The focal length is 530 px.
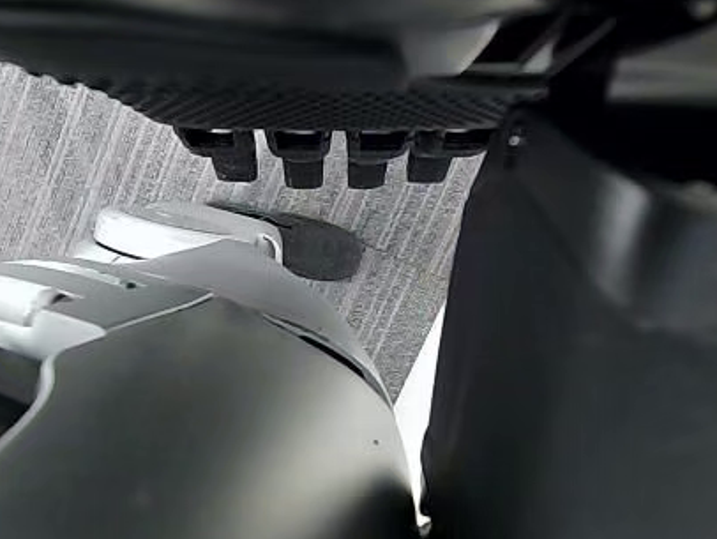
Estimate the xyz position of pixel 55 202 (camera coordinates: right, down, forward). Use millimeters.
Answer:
(-363, -80, 609)

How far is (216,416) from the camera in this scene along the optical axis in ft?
0.224

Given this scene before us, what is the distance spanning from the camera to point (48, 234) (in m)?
0.613

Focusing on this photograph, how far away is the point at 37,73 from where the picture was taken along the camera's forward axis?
0.211 feet

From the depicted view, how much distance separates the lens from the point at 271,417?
0.239 ft

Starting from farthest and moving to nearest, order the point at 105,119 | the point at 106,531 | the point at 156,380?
the point at 105,119 → the point at 156,380 → the point at 106,531

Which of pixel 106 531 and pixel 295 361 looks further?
pixel 295 361

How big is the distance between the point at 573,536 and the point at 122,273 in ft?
0.384

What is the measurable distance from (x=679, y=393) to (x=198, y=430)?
5.2cm

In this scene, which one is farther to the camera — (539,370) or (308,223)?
(308,223)

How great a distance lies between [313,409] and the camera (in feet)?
0.264

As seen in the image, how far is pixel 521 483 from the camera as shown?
5.4 centimetres

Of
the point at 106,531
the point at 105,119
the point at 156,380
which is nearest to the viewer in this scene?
the point at 106,531

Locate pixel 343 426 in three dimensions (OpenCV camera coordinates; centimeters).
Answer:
(-0.2, 2.5, 8.2)

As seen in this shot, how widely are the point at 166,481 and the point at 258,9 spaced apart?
1.97 inches

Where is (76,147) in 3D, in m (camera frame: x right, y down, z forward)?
(-0.333, -0.144, 0.602)

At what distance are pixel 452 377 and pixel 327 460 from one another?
21mm

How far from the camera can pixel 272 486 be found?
0.064 meters

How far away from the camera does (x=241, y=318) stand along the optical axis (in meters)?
0.094

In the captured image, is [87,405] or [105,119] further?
[105,119]

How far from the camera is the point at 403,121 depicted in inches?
3.26

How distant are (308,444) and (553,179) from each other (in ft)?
0.157

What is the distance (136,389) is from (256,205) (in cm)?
58.0
